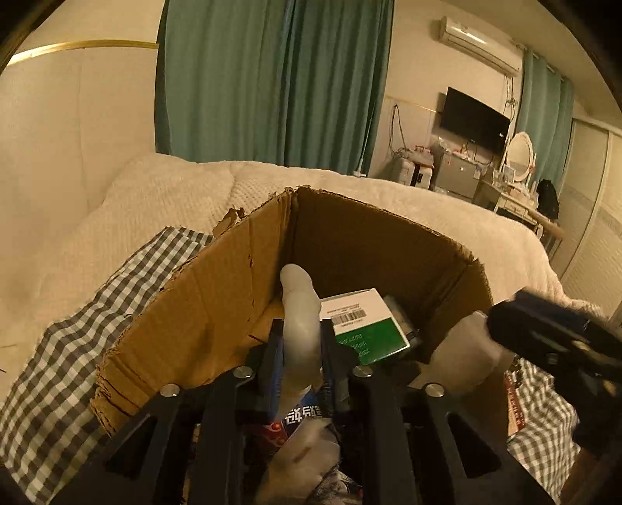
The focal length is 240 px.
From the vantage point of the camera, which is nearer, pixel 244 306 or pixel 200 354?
pixel 200 354

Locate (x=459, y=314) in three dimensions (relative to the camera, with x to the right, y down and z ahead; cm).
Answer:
(15.7, 4.9, 19.6)

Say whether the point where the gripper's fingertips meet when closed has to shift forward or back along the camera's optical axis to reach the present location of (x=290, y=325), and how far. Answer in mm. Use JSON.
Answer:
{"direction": "back", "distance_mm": 31}

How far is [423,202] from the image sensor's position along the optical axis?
18.93 inches

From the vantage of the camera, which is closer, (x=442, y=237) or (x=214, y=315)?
(x=214, y=315)

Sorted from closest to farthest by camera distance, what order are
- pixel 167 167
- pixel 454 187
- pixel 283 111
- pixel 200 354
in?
pixel 200 354 < pixel 167 167 < pixel 454 187 < pixel 283 111

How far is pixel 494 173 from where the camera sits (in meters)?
1.461

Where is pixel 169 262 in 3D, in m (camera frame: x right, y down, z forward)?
(-0.174, -0.005, 0.283)

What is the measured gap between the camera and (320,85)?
1655mm

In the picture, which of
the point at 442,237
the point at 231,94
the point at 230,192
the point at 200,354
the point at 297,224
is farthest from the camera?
the point at 231,94

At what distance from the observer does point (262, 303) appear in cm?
27.2

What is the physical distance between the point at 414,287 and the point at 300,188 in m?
0.167

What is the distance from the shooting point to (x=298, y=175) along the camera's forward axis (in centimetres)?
53.4

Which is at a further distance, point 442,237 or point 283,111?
point 283,111

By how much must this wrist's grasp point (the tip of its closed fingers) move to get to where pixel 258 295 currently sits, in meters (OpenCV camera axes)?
(-0.046, -0.003, 0.123)

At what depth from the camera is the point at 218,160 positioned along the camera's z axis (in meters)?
1.181

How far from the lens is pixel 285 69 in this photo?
1561mm

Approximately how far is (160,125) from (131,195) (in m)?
0.422

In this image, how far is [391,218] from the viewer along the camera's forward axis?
221mm

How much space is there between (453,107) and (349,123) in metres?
0.971

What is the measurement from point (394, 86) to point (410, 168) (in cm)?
81.7

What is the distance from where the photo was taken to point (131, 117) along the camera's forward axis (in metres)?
0.496

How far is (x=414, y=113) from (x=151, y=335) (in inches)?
88.64

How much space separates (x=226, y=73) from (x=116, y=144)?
0.800 meters

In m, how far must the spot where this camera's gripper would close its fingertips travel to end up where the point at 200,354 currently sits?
0.098

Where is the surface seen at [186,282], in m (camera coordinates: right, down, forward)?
(-0.072, 0.010, 0.137)

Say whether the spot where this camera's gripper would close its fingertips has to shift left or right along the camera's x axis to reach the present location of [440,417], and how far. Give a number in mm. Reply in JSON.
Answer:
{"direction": "right", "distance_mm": 39}
